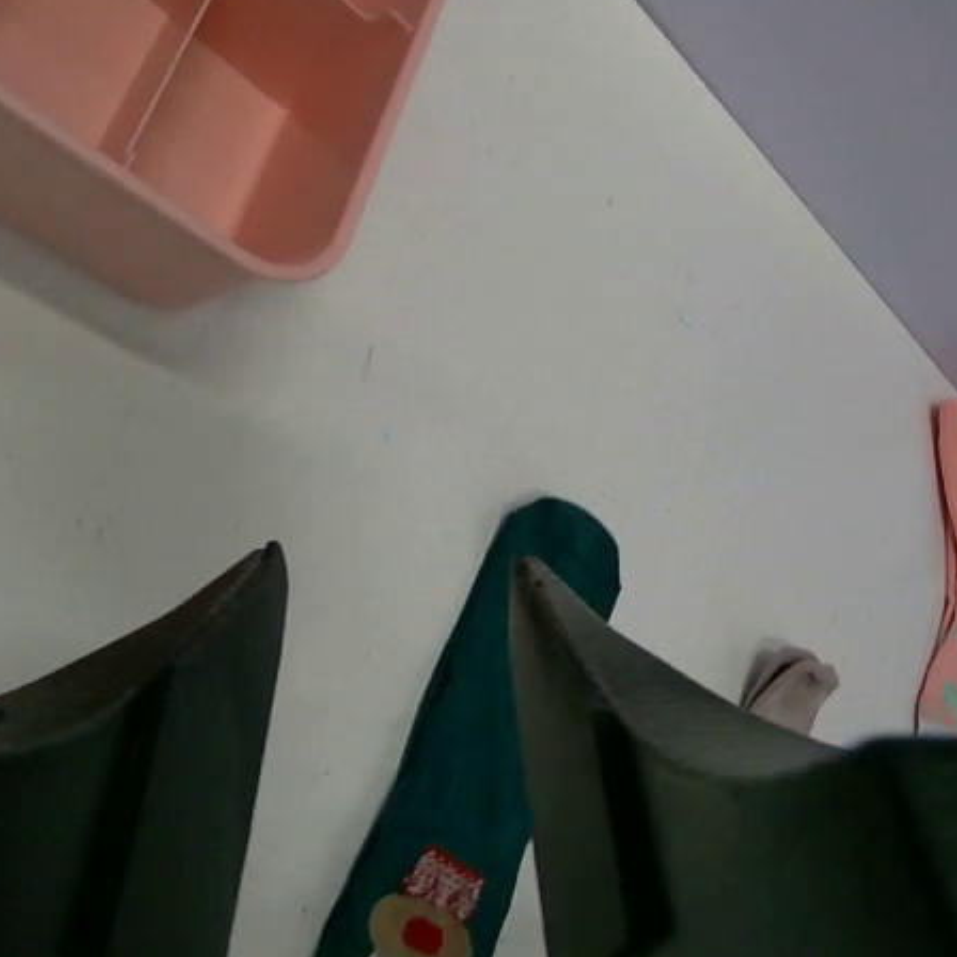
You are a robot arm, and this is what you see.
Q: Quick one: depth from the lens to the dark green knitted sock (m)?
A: 0.338 m
